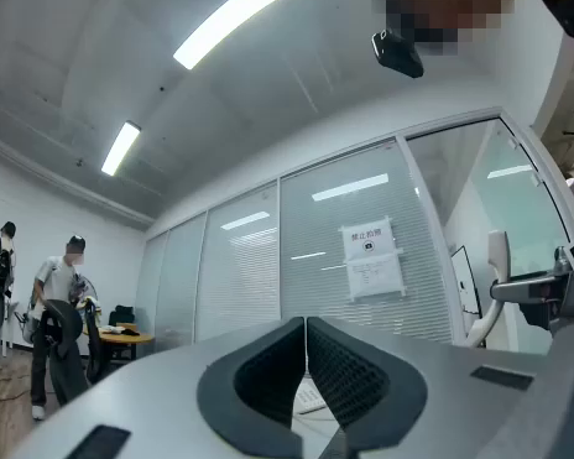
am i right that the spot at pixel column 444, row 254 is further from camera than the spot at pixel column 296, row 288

Nope.

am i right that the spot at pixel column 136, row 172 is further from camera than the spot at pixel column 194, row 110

Yep.

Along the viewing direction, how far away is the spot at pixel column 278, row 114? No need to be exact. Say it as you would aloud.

Two hundred eighteen centimetres.

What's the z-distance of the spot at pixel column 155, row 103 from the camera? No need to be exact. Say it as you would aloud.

Two hundred eight centimetres.

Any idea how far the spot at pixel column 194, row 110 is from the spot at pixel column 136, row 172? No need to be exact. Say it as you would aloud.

Two hundred ten centimetres.

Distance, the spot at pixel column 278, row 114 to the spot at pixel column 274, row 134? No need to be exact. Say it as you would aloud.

Thirty-eight centimetres.

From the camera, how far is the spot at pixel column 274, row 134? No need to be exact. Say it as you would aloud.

Two hundred six centimetres.

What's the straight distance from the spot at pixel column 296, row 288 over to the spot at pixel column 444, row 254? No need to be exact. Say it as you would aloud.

Ninety-eight centimetres.

